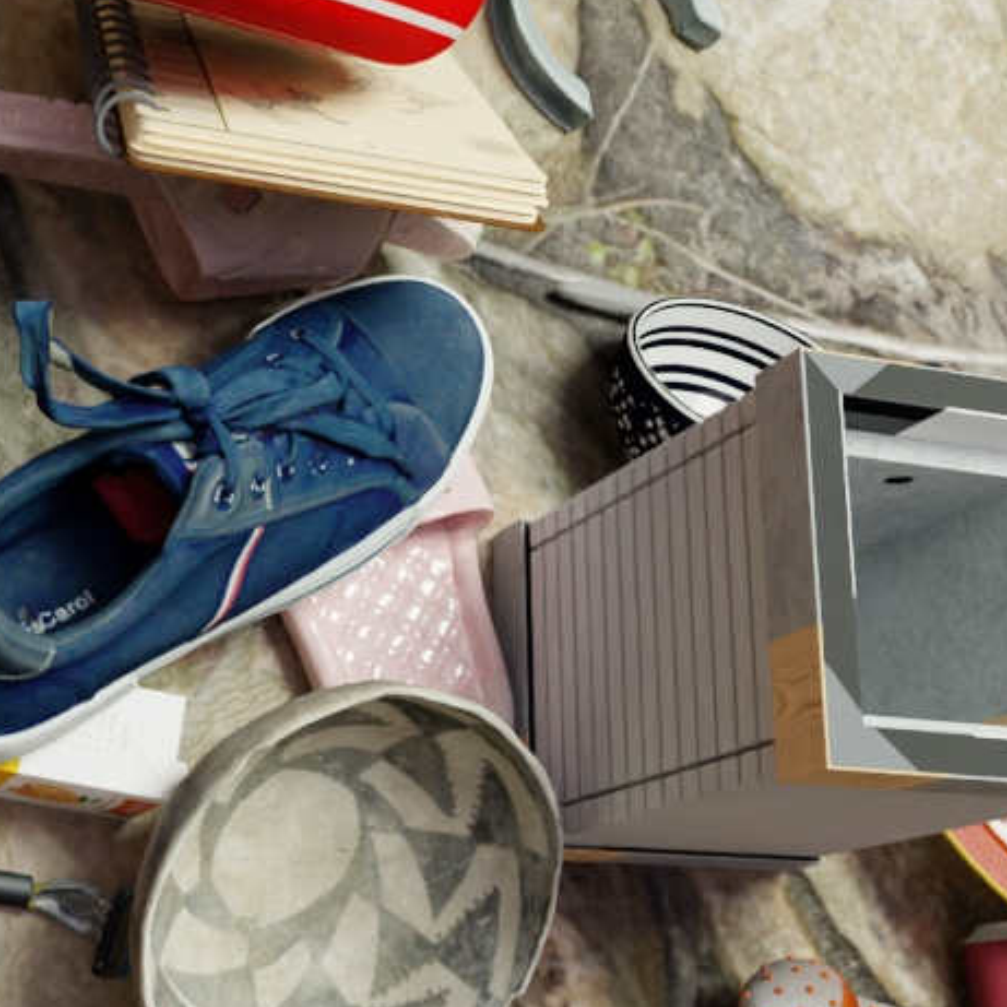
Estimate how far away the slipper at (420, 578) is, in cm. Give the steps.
Edge pixels: (469, 452), (469, 700)
True size across the view ≈ 10.4 cm
Apparent size = 700 − 452 = 248 px
Focal length ≈ 2000 px
Depth = focal length × true size / apparent size = 2000 × 10.4 / 248 = 83.9 cm
